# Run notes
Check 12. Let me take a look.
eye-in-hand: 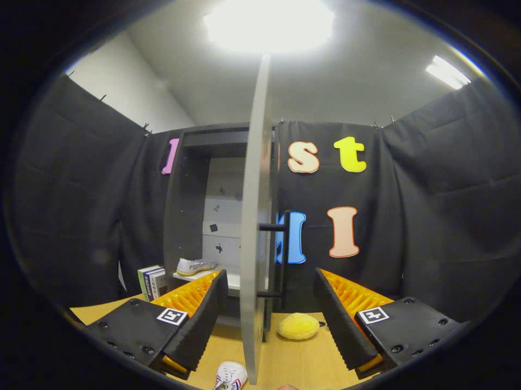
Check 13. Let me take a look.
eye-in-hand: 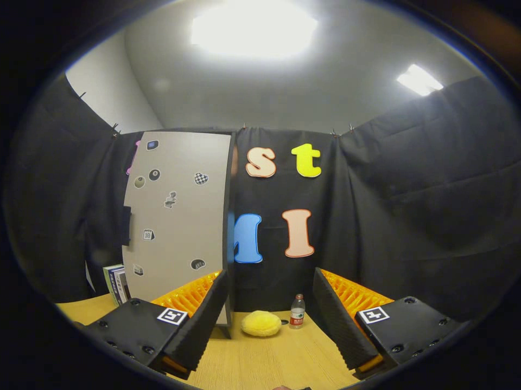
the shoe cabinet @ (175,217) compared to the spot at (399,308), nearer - The spot at (399,308)
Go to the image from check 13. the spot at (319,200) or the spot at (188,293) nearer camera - The spot at (188,293)
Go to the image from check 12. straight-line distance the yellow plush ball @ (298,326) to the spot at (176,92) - 2882 mm
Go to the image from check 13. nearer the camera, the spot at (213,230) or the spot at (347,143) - The spot at (213,230)
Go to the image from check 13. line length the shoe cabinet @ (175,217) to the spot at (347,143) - 1158 mm
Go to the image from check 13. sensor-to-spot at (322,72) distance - 1427 mm
